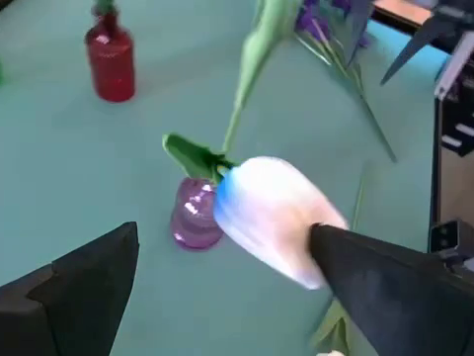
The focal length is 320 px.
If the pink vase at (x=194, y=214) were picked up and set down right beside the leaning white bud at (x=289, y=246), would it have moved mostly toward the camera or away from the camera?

toward the camera

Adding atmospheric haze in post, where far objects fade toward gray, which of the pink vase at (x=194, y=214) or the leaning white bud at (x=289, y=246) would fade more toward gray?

the pink vase

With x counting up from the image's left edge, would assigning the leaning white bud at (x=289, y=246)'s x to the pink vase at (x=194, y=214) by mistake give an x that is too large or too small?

too large

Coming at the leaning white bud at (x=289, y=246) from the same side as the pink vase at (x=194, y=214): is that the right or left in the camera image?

left

